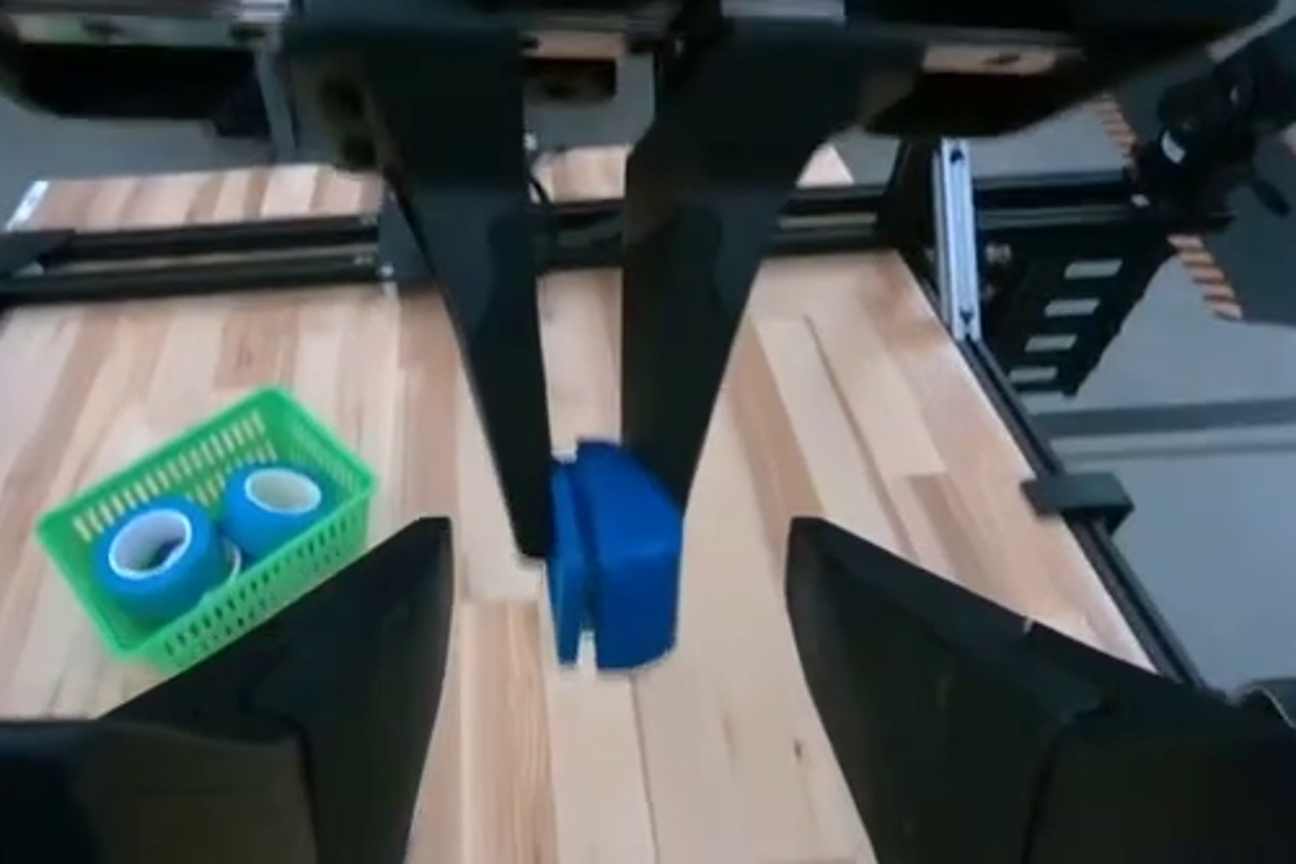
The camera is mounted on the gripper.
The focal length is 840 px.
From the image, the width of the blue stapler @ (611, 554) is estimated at 1.6 cm.
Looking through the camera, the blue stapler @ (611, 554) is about 10.1 cm away.
